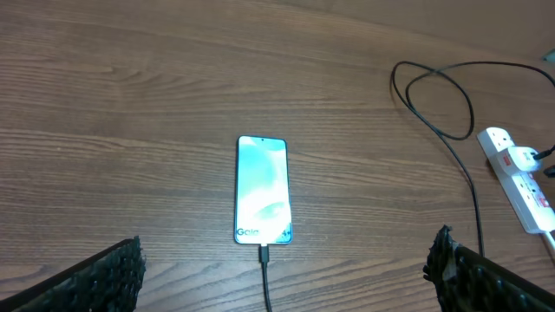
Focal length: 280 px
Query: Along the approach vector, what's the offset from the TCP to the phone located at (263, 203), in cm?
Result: 24.5 cm or so.
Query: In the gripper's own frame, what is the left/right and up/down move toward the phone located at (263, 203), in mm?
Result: Shift 20 mm to the left and 153 mm down.
